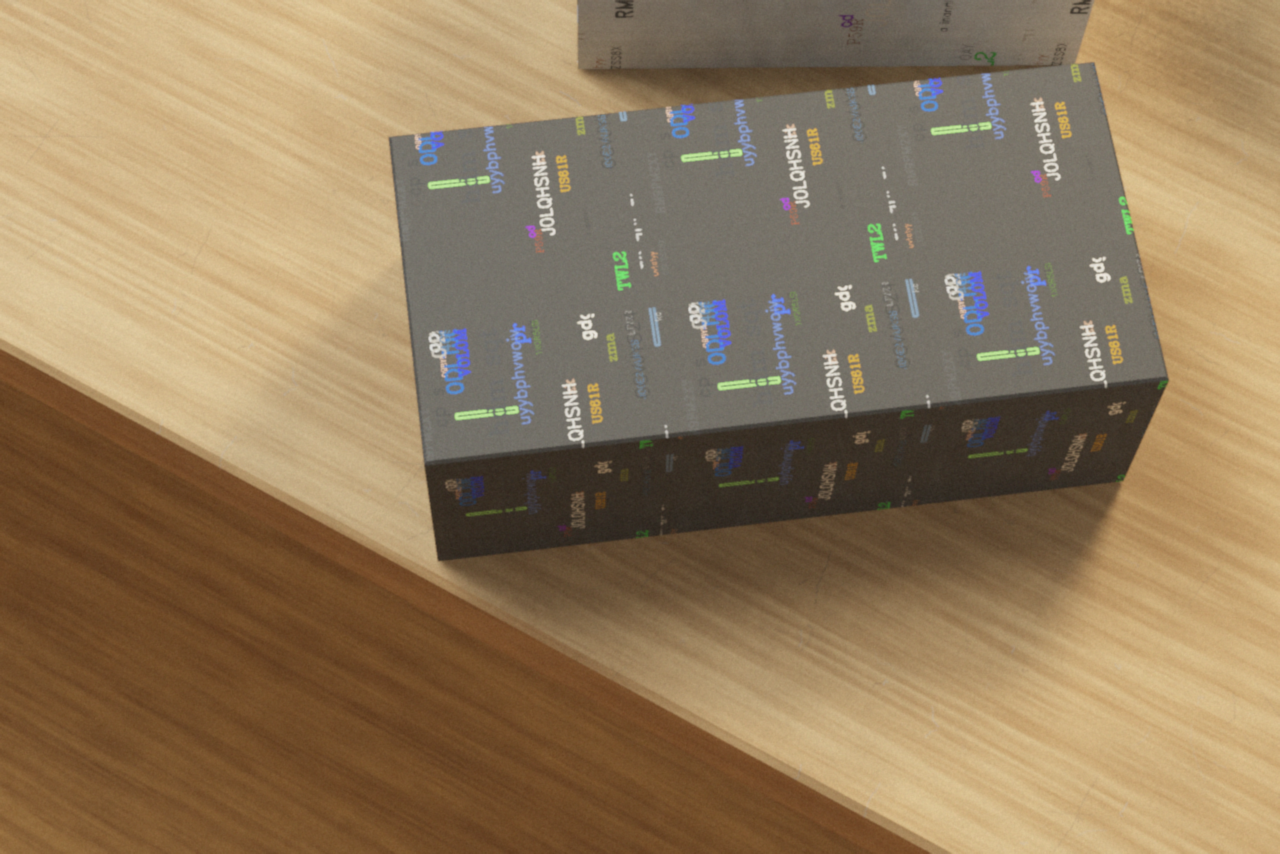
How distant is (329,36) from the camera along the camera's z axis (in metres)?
0.774

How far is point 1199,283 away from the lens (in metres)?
0.746

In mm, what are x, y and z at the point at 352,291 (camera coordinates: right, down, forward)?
(-78, -37, 740)

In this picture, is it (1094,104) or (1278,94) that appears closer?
(1094,104)

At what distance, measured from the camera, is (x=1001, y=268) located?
2.211ft

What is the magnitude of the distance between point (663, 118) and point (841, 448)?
96 millimetres

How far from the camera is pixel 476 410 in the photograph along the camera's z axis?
2.151ft

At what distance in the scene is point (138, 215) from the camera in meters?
0.749

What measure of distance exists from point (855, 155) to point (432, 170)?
0.107m

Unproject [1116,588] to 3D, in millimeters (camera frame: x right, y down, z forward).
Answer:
(124, 42, 708)

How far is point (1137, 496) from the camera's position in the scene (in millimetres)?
719

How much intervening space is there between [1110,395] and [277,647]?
781 millimetres

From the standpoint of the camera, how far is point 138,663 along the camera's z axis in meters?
1.373

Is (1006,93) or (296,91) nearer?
(1006,93)

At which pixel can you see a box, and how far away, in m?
(772, 309), 0.668 m

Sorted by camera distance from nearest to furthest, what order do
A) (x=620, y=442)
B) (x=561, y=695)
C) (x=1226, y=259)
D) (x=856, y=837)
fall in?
(x=620, y=442), (x=856, y=837), (x=1226, y=259), (x=561, y=695)

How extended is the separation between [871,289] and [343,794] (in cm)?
73.8

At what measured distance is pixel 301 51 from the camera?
2.531ft
